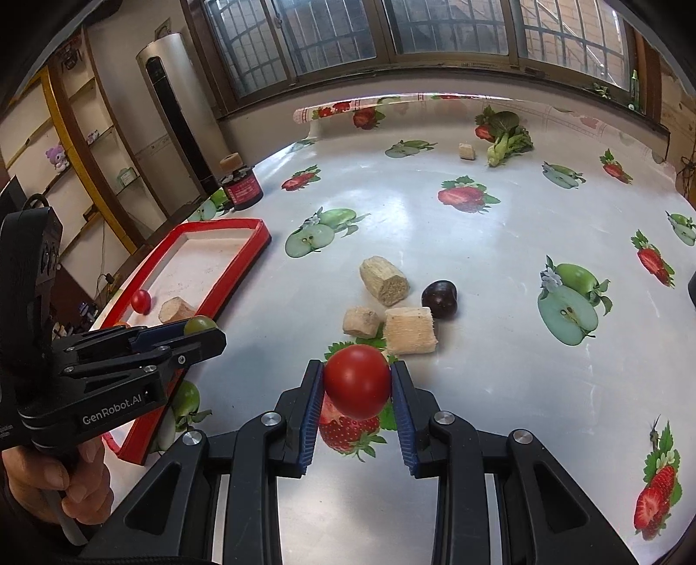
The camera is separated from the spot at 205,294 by 27.3 cm.
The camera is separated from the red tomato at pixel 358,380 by 10.7 cm.
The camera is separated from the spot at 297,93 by 121.3 cm.
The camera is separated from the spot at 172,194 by 167.1 cm.
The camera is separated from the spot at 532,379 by 14.5 cm.
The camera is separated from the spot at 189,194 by 181.3 cm.
